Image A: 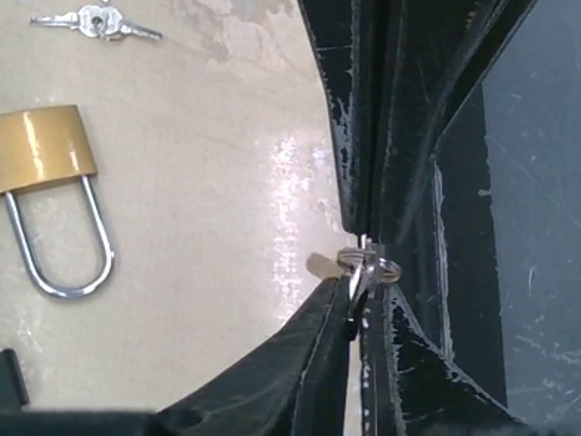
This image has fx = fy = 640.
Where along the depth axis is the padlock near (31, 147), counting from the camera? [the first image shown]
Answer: 39.0 centimeters.
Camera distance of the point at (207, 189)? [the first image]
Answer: 43.2 centimeters.
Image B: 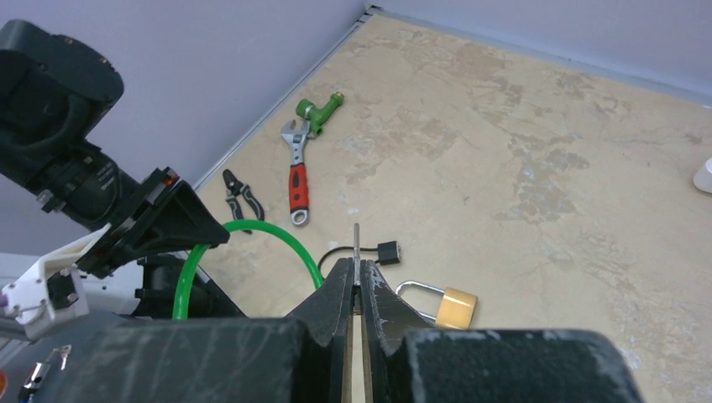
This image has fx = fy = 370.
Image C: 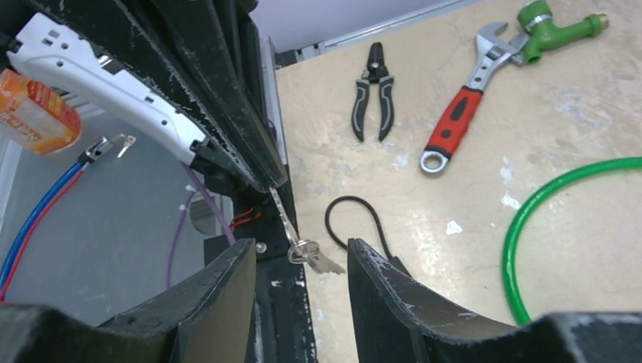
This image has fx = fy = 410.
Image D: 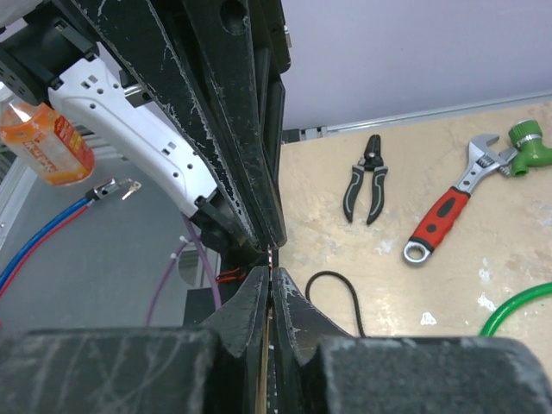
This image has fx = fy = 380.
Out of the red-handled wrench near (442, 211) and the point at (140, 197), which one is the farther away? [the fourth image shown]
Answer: The point at (140, 197).
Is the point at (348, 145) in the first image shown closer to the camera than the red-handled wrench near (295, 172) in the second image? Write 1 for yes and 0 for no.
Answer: 1
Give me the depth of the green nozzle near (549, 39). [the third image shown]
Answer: 52.7 centimeters.
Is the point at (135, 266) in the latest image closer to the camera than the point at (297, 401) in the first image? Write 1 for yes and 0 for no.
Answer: 0
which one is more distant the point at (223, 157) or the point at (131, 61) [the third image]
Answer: The point at (223, 157).
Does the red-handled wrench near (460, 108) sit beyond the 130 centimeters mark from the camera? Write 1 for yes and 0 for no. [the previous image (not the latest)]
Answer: 0
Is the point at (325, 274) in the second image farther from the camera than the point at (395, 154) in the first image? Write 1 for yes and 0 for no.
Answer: 1
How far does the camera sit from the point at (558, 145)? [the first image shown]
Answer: 52.4 centimeters.
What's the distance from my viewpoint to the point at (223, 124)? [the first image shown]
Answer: 44.8 centimeters.
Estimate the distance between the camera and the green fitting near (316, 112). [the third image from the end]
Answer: 74.9 centimeters.
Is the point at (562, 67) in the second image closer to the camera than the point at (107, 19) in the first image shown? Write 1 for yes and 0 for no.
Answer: 0
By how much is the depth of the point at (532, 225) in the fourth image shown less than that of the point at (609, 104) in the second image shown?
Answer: 13.1 centimeters.
